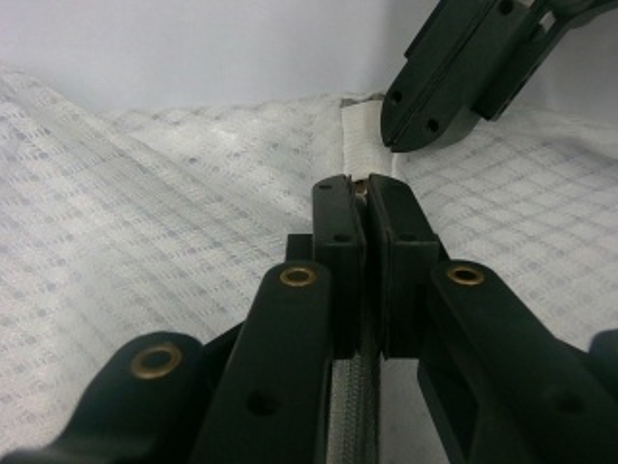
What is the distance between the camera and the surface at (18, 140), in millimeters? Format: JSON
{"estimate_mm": 119}
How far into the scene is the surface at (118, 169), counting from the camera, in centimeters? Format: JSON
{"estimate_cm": 12.6}
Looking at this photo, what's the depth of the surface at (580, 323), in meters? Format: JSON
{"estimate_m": 0.100}
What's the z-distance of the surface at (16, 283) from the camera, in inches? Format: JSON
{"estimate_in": 4.6}
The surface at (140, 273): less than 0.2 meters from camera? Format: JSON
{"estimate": true}
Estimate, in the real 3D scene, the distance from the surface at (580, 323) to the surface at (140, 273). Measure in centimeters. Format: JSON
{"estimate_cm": 11.4}
